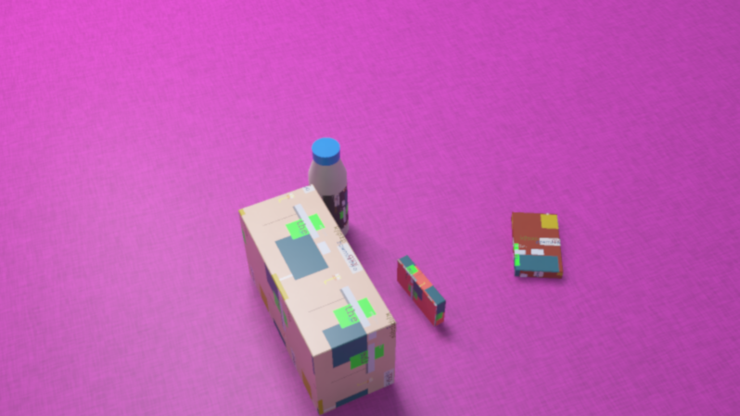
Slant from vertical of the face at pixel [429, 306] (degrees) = 1
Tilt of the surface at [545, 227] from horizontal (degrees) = 0
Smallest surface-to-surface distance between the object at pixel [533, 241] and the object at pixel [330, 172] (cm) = 19
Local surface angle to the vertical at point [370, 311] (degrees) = 90
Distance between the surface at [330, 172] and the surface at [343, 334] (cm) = 20
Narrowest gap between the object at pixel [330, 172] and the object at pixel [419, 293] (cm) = 9
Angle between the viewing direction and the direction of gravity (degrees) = 42
